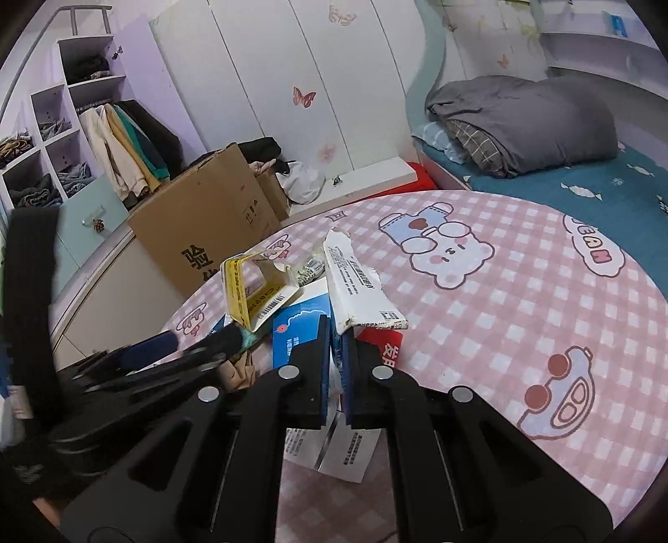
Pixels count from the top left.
the spot at pixel (525, 281) depth estimate ... 156 mm
the spot at pixel (269, 225) depth value ... 1008 mm
Euclidean distance the spot at pixel (529, 107) to the spot at pixel (191, 277) ... 1425 mm
farther item, the spot at pixel (529, 107) vs the spot at pixel (213, 402) ... the spot at pixel (529, 107)
camera-to-spot at pixel (198, 321) distance ... 268 mm
